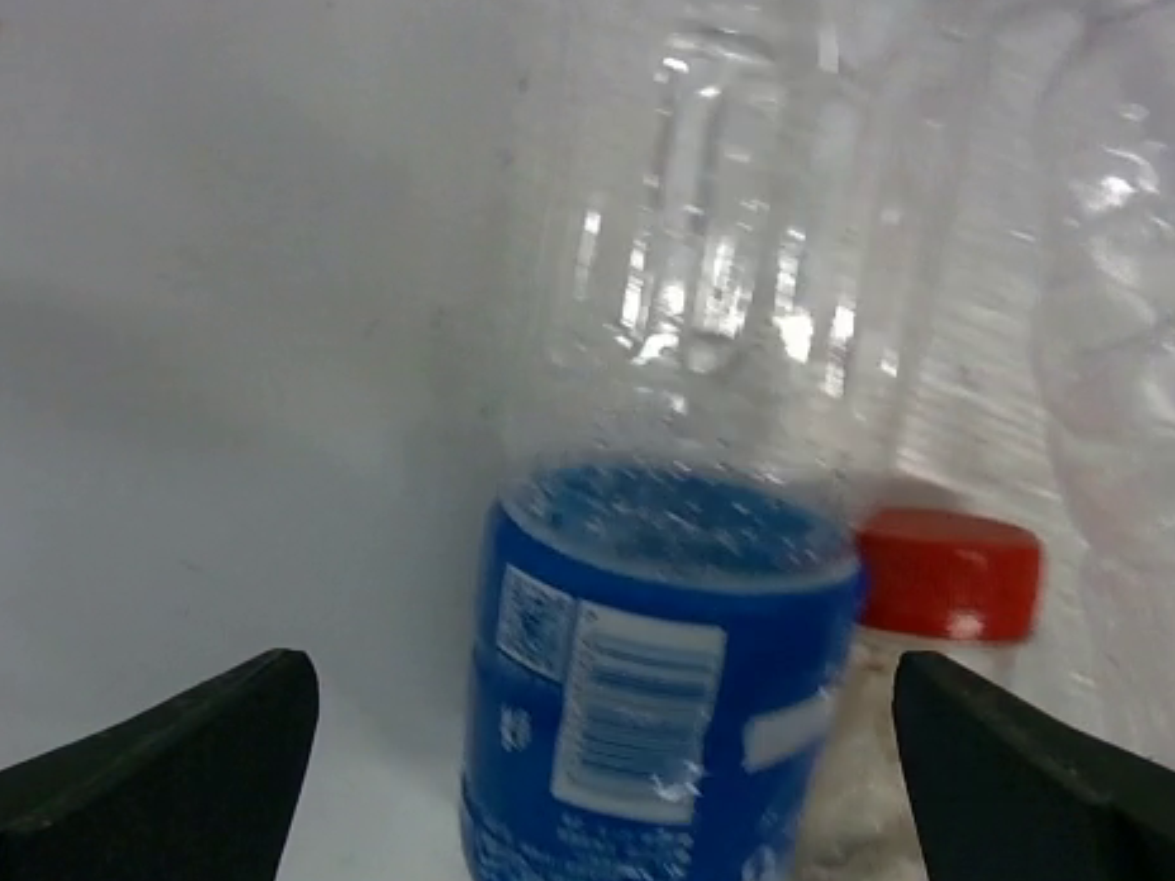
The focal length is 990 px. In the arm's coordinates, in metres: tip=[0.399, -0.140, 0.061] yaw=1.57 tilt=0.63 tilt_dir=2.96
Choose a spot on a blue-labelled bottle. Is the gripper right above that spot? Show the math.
Blue-labelled bottle: at (725, 206)
Going straight down, the gripper lands at: (600, 672)
Error right in the image ≈ 0.029 m
Error up in the image ≈ 0.071 m
Image right, in the arm's axes = (cos(yaw), sin(yaw)) = (cos(1.57), sin(1.57)) = (0.001, 1.000)
Image up, in the arm's axes = (-sin(yaw), cos(yaw)) = (-1.000, 0.001)
Move = error right · image right + error up · image up = 0.029 · (0.001, 1.000) + 0.071 · (-1.000, 0.001) = (-0.071, 0.029) m
Goal = tip + move = (0.399, -0.140) + (-0.071, 0.029) = (0.328, -0.111) m
Distance to move = √((-0.071)² + 0.029²) = 0.077 m
Lined up (within 0.02 m)? 0.077 ≥ 0.02, so no
